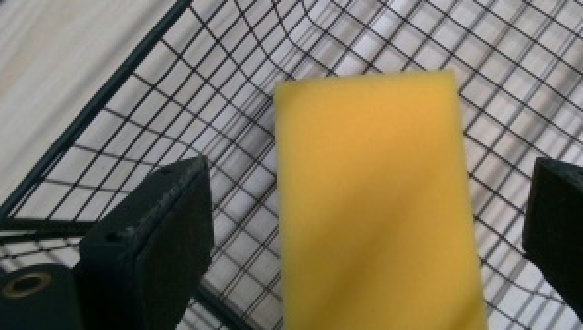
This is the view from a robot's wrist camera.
From this vantage point, how far off is the yellow sponge seen at (377, 232)?
1) 497 millimeters
2) 78 millimeters
3) 269 millimeters
4) 145 millimeters
4
Taking point (434, 234) as the closer one, how much farther is point (487, 52)?
1) 55 millimeters
2) 27 millimeters
3) 38 millimeters
3
What's the depth to point (244, 270)?
1) 50 millimeters
2) 184 millimeters
3) 95 millimeters
2
Let me know the depth of point (448, 105).
1) 149 millimeters
2) 42 millimeters
3) 281 millimeters
4) 79 millimeters
1
